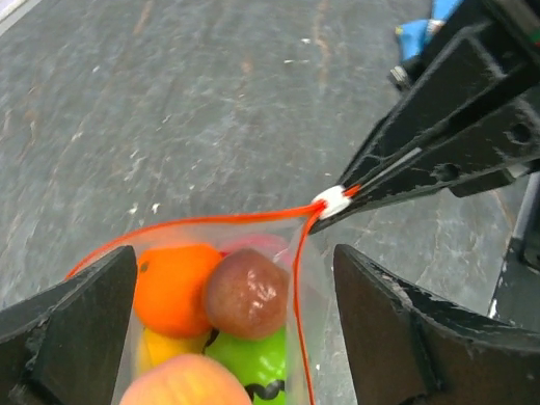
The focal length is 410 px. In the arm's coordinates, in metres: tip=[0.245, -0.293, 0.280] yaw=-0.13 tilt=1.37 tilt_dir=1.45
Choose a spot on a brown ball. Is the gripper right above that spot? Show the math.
Brown ball: at (246, 293)
Spot straight below the gripper: (243, 317)
Error right in the image: about 0.002 m
Error up in the image: about 0.013 m
Image right, in the arm's axes = (cos(yaw), sin(yaw)) = (cos(-0.13), sin(-0.13)) = (0.992, -0.130)
Image up, in the arm's axes = (-sin(yaw), cos(yaw)) = (0.130, 0.992)
Move = error right * image right + error up * image up = 0.002 * (0.992, -0.130) + 0.013 * (0.130, 0.992) = (0.004, 0.013) m
New position = tip + move = (0.245, -0.293) + (0.004, 0.013) = (0.249, -0.280) m
Distance to move = sqrt(0.004^2 + 0.013^2) = 0.014 m
Lined up (within 0.02 m)? 0.014 < 0.02, so yes
